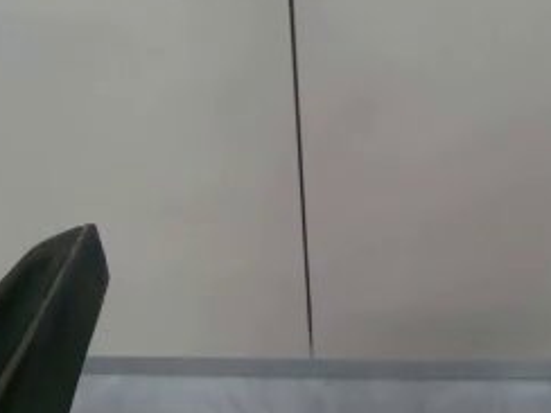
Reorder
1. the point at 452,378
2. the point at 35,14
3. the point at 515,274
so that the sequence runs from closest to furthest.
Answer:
the point at 35,14
the point at 515,274
the point at 452,378

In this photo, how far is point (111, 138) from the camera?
513mm

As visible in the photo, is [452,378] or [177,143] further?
[452,378]

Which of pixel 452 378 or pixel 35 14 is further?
pixel 452 378

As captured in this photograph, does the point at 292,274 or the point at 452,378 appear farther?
the point at 452,378

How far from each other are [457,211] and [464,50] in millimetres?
133

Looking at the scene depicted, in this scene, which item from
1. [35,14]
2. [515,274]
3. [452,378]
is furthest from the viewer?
[452,378]

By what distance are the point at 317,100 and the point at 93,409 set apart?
0.458 m

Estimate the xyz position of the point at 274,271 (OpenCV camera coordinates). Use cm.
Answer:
(0.0, 5.3, 59.2)

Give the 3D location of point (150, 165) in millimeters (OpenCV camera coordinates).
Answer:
(-87, -28, 527)

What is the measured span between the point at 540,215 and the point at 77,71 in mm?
337

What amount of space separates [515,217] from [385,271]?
0.365ft

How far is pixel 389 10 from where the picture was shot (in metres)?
0.432

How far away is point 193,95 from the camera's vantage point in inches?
19.06

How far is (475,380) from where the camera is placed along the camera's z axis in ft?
2.515

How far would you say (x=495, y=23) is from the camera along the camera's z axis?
0.434 metres

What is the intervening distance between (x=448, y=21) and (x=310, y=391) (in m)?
0.456

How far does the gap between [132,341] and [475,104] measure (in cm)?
37.5

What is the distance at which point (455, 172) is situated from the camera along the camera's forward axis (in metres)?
0.511

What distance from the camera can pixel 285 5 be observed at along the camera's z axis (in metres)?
0.436

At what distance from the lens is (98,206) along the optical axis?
0.557 metres

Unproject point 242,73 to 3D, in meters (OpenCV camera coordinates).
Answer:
(-0.019, -0.082, 0.469)

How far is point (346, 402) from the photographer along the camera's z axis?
754 mm
